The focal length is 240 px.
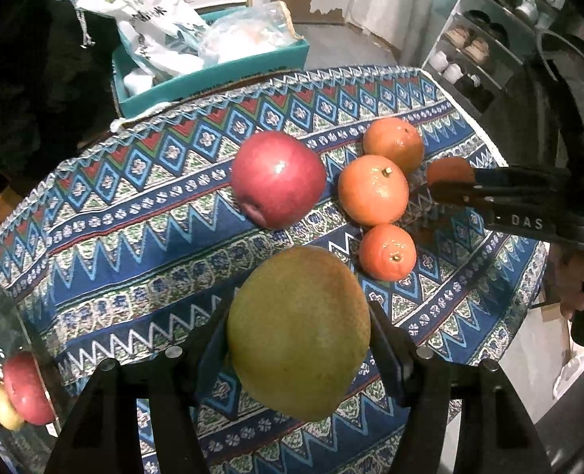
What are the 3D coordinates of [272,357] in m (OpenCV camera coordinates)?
(-0.007, 0.040, 0.075)

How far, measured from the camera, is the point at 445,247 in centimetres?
22.2

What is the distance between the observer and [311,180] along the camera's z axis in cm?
16.2

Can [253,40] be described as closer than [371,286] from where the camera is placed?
No

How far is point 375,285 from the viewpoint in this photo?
7.82 inches

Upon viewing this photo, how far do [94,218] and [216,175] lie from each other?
12.3 centimetres

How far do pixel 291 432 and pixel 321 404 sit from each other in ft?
0.35

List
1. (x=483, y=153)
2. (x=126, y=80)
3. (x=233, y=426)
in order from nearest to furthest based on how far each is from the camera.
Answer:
(x=233, y=426)
(x=483, y=153)
(x=126, y=80)

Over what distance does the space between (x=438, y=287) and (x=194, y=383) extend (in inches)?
8.69

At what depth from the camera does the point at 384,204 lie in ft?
0.60

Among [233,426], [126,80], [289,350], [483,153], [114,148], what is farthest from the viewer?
[126,80]

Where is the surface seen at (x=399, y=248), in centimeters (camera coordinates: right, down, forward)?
(8.0, 0.8, 16.9)

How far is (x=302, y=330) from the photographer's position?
0.08 metres

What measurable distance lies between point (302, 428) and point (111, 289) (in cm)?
18.0

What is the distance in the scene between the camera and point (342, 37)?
3.634ft

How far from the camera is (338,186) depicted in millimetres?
204

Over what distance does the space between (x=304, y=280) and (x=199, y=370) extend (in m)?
0.05

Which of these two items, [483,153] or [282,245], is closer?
[282,245]

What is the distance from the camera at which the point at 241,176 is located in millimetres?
159

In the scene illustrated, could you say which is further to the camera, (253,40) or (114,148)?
(253,40)

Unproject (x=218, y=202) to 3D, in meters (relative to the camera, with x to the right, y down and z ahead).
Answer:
(-0.064, -0.030, 0.203)

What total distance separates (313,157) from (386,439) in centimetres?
22.4

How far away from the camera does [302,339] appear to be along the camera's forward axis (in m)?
0.07
